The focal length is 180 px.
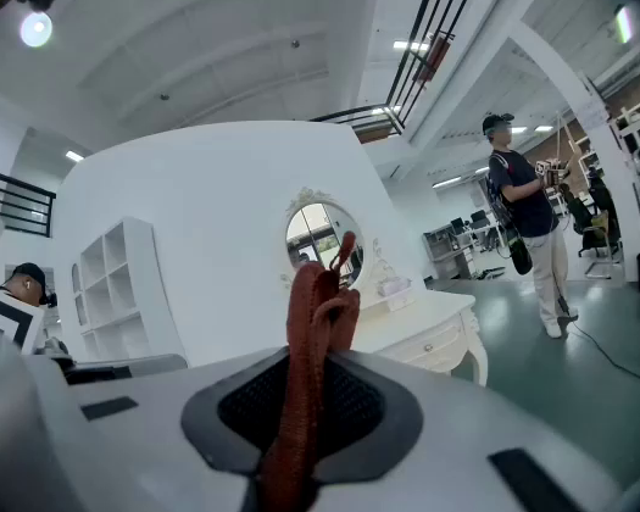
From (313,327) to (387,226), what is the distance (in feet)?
3.447

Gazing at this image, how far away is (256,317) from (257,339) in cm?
12.8

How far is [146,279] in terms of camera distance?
89.4cm

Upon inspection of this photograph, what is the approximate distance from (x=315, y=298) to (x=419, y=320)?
0.725 metres

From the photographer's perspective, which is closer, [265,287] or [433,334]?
[433,334]

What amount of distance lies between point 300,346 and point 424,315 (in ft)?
2.510

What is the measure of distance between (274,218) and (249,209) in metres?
0.177

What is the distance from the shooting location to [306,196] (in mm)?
1032

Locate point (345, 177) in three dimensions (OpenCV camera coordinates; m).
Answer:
(0.162, -0.486, 1.081)

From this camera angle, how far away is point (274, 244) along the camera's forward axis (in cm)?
101.3

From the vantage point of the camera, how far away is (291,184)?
105.8 cm

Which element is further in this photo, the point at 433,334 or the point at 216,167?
the point at 216,167

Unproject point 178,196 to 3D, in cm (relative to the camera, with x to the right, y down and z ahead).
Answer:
(-99.1, -41.6, 105.5)

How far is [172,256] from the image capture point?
1018mm

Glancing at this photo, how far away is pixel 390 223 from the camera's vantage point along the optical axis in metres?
1.054

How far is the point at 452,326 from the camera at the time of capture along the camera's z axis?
23.15 inches

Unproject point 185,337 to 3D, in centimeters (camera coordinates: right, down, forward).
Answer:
(-86.1, 53.2, 96.8)

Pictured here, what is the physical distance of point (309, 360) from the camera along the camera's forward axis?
95mm

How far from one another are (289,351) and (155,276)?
1395mm

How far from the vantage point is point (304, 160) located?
42.70 inches
